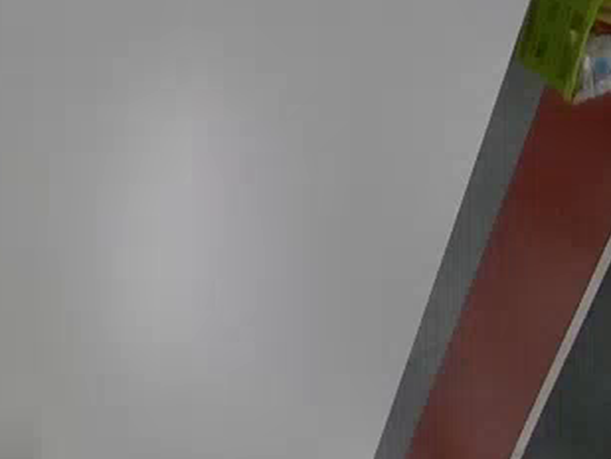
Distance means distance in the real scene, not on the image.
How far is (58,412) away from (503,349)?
2.75 metres

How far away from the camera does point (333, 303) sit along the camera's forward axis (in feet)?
1.62

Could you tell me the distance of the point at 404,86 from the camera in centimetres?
43.1

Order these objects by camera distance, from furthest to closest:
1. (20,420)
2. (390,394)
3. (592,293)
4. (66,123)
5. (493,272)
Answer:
(592,293) → (493,272) → (390,394) → (20,420) → (66,123)

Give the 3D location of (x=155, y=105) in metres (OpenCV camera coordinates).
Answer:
(-0.065, -0.053, 0.327)

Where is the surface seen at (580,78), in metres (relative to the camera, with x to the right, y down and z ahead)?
(0.626, -0.353, 1.867)

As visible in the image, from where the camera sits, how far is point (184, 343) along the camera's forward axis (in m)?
0.42

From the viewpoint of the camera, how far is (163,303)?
1.293 feet

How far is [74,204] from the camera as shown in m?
0.33

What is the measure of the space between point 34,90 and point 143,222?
9.2 cm

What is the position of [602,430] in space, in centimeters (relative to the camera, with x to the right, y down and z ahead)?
(147.8, 100.2, 431.3)

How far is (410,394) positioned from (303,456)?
2.19m

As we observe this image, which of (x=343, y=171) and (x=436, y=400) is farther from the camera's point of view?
(x=436, y=400)

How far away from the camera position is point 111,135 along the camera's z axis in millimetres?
319

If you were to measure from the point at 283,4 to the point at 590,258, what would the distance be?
2.94 metres

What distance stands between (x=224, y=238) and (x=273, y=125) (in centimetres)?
6.4

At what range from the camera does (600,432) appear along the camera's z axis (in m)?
4.31

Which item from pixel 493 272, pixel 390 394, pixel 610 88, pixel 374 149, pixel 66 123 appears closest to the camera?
pixel 66 123

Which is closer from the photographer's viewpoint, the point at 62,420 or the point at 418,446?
the point at 62,420

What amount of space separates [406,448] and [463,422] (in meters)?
0.33

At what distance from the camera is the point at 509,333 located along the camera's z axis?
2.96 metres

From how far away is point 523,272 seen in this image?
277.4cm

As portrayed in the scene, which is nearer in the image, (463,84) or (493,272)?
(463,84)
